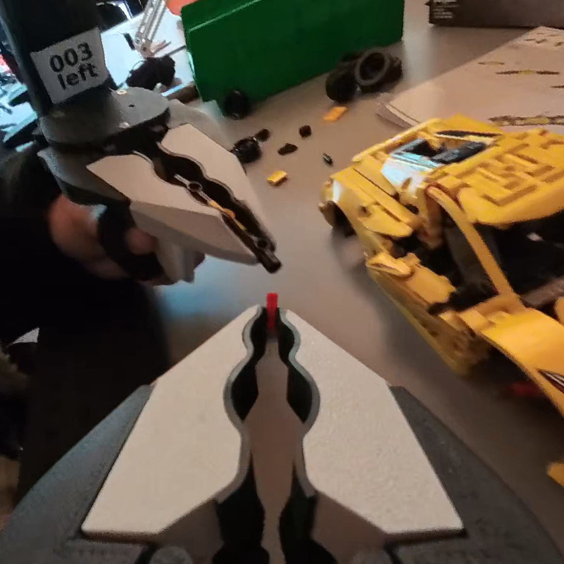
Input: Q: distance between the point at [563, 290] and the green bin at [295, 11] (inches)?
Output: roughly 20 in
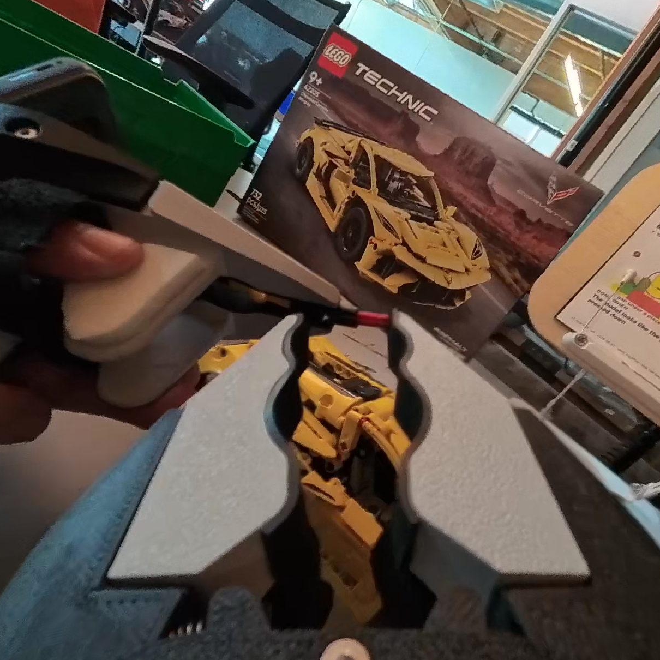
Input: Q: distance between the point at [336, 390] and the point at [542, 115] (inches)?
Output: roughly 177 in
